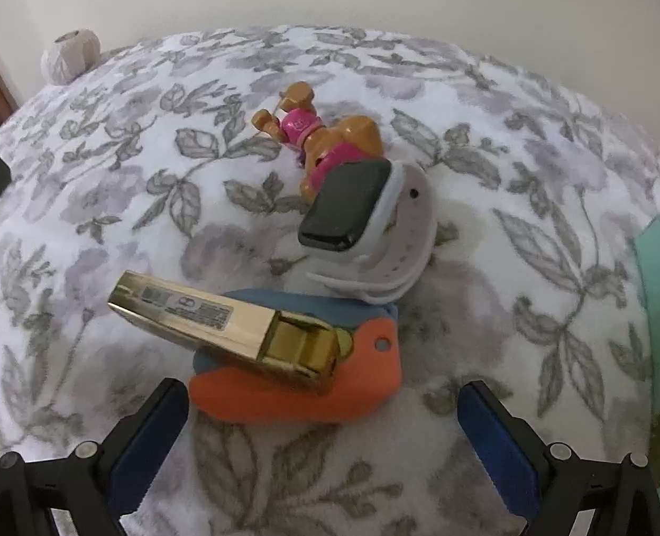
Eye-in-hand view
closest between point [393, 352] and point [182, 204] = point [393, 352]
camera-to-point [523, 142] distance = 177 mm
depth at point [413, 422] = 104 mm
which farther point [116, 185] vs point [263, 77] = point [263, 77]
point [381, 56] distance from viewpoint = 244 mm
